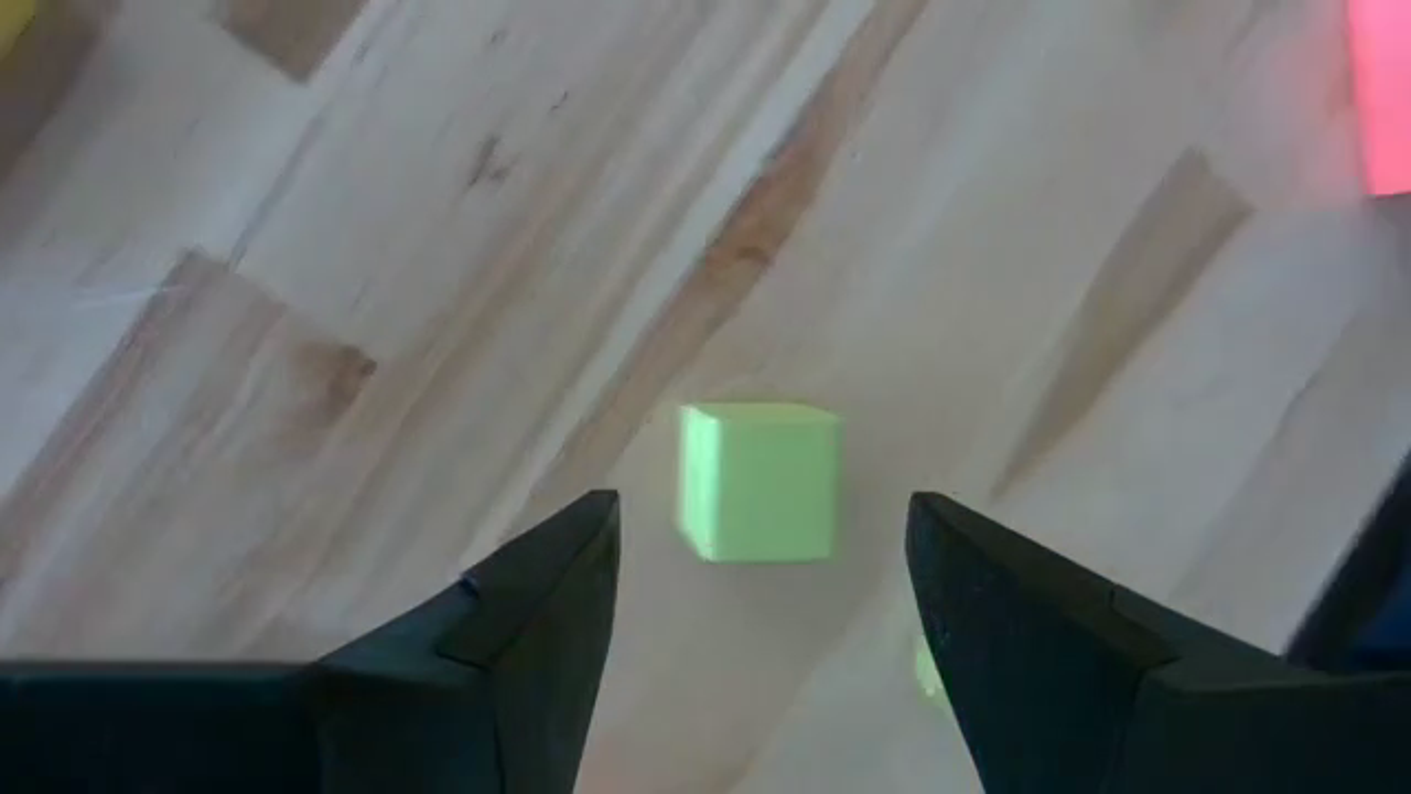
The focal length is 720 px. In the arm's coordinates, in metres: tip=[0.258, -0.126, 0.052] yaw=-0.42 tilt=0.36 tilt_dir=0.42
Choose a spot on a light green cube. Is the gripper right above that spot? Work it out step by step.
Light green cube: at (752, 528)
Going straight down, the gripper lands at: (710, 479)
Offset right in the picture ≈ 0.009 m
Offset up in the picture ≈ -0.010 m
Picture right, in the arm's axes = (cos(yaw), sin(yaw)) = (cos(-0.42), sin(-0.42)) = (0.913, -0.408)
Picture up, in the arm's axes = (-sin(yaw), cos(yaw)) = (0.408, 0.913)
Move = offset right × picture right + offset up × picture up = 0.009 × (0.913, -0.408) + (-0.010) × (0.408, 0.913) = (0.004, -0.013) m
New position = tip + move = (0.258, -0.126) + (0.004, -0.013) = (0.262, -0.139) m
Length of the move = √(0.004² + (-0.013)²) = 0.014 m
Lined up (within 0.02 m)? 0.014 < 0.02, so yes
